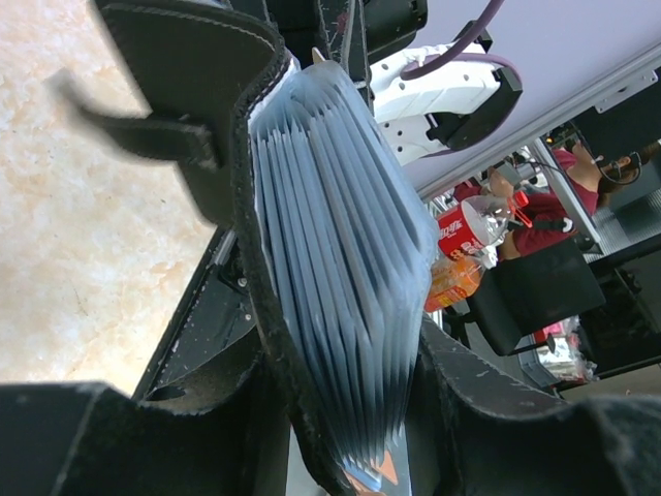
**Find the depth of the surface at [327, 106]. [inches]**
4

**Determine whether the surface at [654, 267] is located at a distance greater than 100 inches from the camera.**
Yes.

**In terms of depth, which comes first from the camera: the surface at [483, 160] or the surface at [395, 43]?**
surface at [395, 43]

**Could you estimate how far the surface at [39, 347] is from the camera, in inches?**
17

